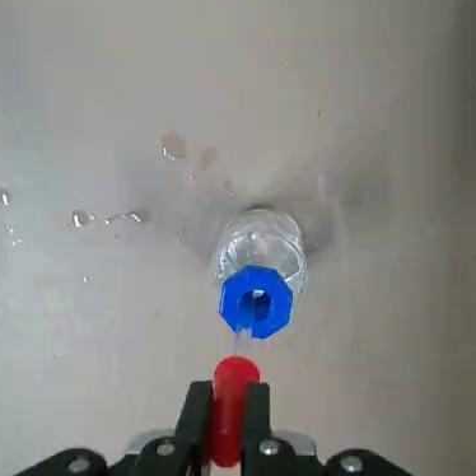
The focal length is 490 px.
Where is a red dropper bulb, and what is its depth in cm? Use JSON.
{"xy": [236, 372], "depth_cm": 15.7}
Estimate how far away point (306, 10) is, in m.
0.303
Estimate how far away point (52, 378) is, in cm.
37.8
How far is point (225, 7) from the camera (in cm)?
30.5
